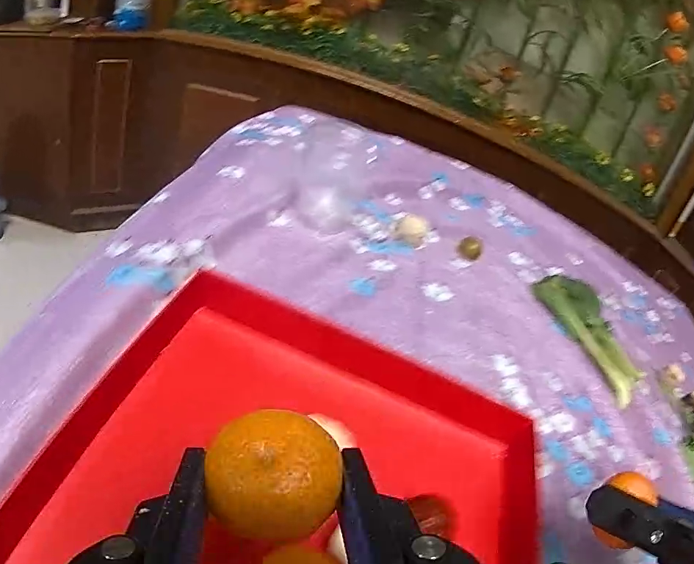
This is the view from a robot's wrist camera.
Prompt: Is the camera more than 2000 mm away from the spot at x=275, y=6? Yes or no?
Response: no

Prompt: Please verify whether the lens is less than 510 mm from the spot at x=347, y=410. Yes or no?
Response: yes

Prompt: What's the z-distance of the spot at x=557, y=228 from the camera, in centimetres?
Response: 67.9 cm

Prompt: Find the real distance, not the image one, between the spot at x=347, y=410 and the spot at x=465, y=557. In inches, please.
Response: 7.4 in

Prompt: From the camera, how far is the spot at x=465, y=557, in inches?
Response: 2.8 in

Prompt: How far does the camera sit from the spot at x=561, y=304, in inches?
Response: 17.5 in

